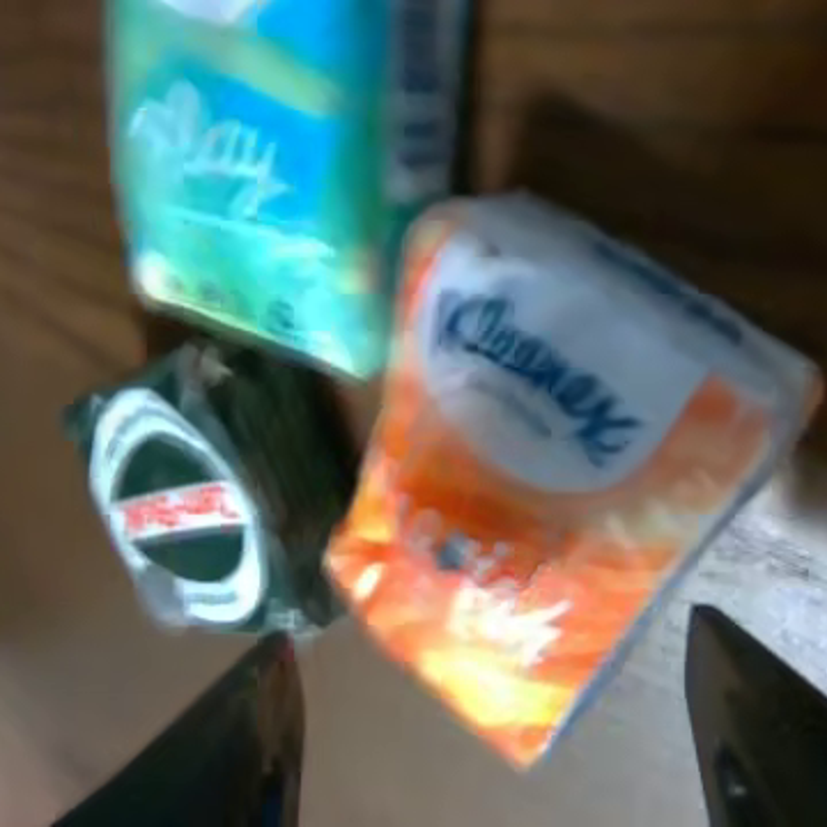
If the teal packet at (260,159) is nudged a bit to the right in the camera view, does the horizontal gap between it and the orange Kleenex packet at (561,437) shrink?
Yes
If you traced a finger across the picture starting from its left side, would it hit the teal packet at (260,159) after the orange Kleenex packet at (561,437)?
No
If this photo were flipped upside down, would the orange Kleenex packet at (561,437) appear above the teal packet at (260,159)?
Yes
